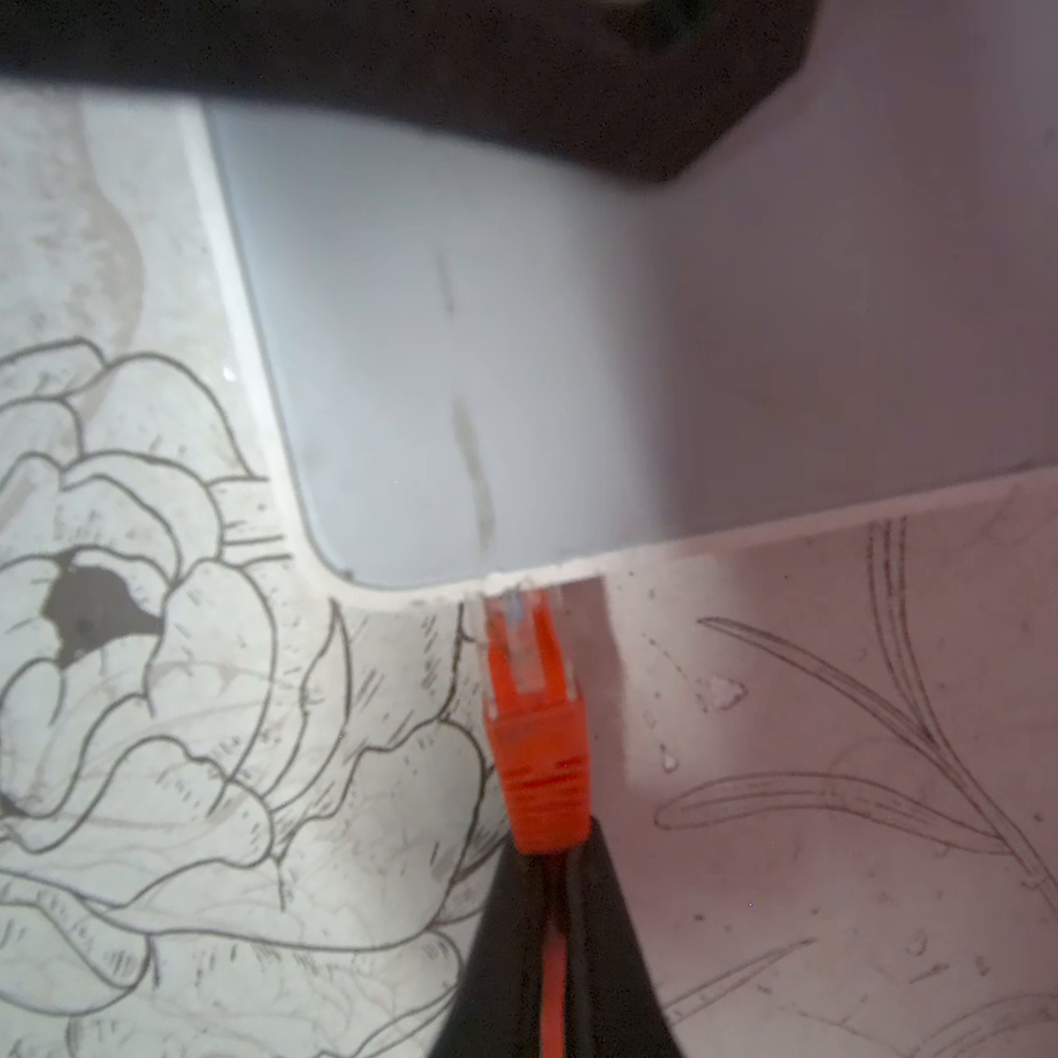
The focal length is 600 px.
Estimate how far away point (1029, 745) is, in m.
0.10
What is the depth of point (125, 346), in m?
0.08
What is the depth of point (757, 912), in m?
0.11
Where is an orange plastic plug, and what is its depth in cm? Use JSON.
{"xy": [525, 758], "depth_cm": 7.6}
